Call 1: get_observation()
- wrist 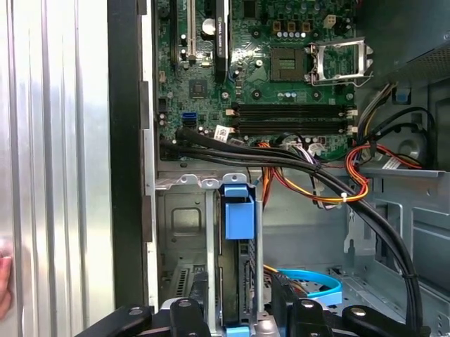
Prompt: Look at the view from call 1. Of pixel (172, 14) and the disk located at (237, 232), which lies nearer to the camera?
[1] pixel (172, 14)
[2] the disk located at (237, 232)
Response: 2

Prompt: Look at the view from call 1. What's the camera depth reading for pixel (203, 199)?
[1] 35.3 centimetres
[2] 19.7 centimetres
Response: 1

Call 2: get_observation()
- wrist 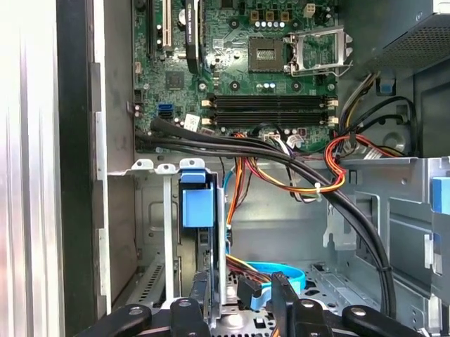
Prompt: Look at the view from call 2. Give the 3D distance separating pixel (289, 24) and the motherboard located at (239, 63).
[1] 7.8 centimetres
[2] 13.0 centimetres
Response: 1

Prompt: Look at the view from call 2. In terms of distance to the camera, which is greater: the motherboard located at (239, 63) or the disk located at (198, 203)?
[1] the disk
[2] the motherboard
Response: 2

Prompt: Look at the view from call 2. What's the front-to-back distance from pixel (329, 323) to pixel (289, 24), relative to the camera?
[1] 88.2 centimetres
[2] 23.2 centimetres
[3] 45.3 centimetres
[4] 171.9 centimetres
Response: 2

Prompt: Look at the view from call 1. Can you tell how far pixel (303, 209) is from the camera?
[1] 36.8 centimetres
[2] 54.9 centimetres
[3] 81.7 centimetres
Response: 1

